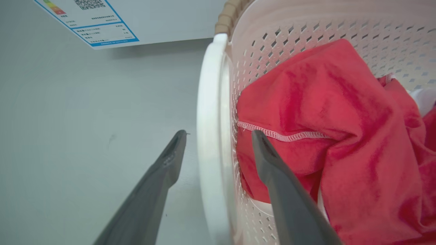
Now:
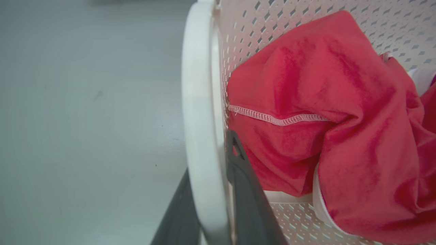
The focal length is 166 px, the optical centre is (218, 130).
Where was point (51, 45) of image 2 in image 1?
[87, 87]
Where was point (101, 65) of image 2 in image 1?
[129, 104]
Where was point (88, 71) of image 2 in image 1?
[117, 110]
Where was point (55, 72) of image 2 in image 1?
[86, 111]
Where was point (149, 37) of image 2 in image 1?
[175, 80]
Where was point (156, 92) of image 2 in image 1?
[179, 128]
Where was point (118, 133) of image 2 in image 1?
[139, 169]
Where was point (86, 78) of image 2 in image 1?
[114, 116]
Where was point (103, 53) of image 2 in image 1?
[132, 94]
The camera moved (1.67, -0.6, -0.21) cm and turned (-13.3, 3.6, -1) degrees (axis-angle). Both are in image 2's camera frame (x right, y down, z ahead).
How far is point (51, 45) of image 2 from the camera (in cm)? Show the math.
In image 1: (87, 87)
Lens distortion: too large to triangulate
Depth ~ 23.4 cm
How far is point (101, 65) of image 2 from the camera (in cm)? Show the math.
In image 1: (129, 104)
Lens distortion: small
With the camera's turn undone = (129, 104) rotated by (13.3, -3.6, 1) degrees = (109, 58)
Disparity in x = 109 - 101 = 8 px, too small to triangulate
Depth ~ 24.0 cm
